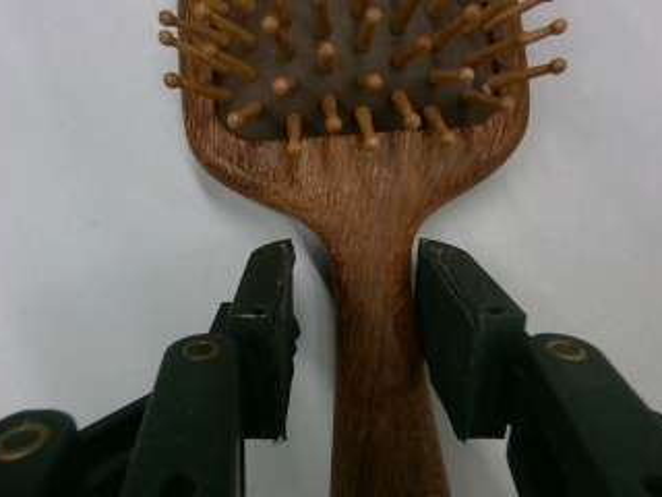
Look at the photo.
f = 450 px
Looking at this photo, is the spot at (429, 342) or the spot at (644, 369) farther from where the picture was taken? spot at (644, 369)
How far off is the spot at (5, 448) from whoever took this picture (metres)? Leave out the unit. 0.05
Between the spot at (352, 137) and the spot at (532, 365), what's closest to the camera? spot at (532, 365)
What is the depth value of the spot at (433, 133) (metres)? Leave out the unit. 0.09
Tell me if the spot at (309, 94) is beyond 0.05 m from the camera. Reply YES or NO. YES
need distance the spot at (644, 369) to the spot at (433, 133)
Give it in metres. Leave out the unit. 0.08
